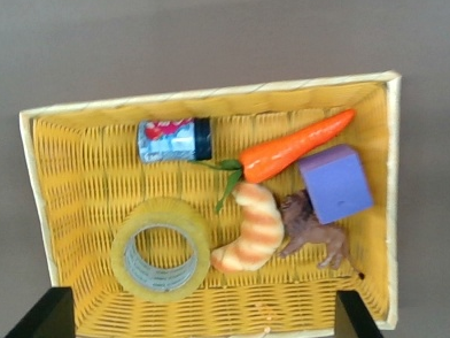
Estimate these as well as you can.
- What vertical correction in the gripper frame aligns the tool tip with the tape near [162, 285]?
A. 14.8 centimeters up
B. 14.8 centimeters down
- B. 14.8 centimeters down
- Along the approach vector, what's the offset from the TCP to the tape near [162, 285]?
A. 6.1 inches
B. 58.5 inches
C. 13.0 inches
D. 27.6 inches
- C. 13.0 inches
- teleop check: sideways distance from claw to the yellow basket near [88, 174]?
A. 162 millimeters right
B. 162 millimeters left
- B. 162 millimeters left
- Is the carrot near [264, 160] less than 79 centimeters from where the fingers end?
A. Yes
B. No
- A. Yes
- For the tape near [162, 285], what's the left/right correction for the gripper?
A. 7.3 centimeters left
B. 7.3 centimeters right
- A. 7.3 centimeters left
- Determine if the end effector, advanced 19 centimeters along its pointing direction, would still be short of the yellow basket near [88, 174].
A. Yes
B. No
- A. Yes
